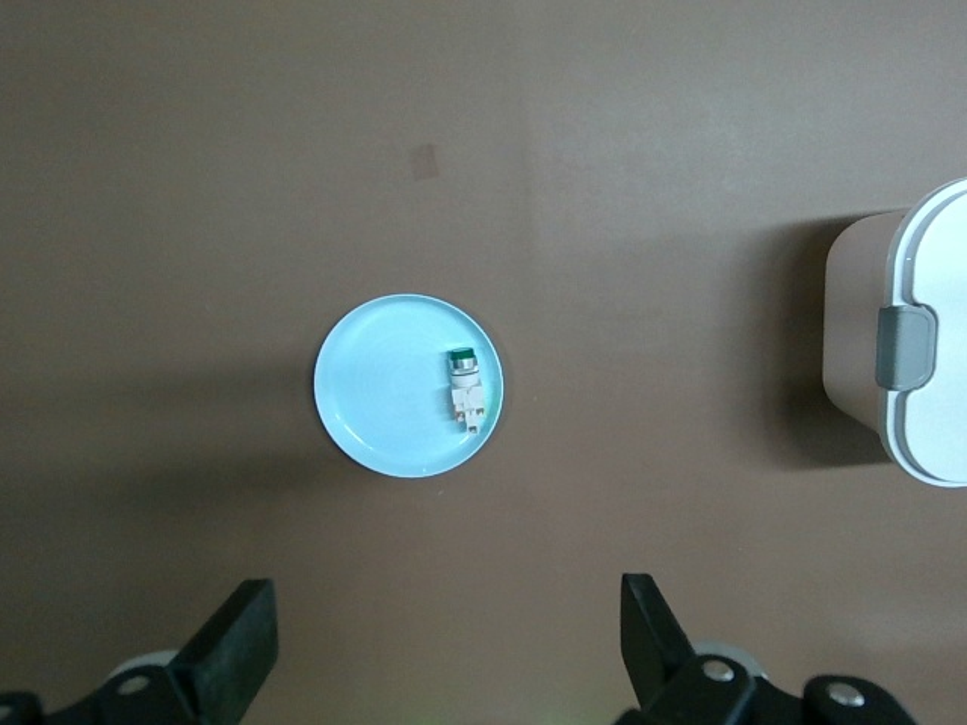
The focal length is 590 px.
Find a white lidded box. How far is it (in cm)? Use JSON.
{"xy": [925, 272], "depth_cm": 42.7}
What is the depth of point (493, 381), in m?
0.58
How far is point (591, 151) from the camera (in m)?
0.55
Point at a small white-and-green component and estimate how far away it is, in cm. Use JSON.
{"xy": [464, 390], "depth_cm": 55.7}
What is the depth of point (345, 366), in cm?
58.0
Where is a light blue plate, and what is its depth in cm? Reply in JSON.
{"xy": [378, 393], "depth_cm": 58.7}
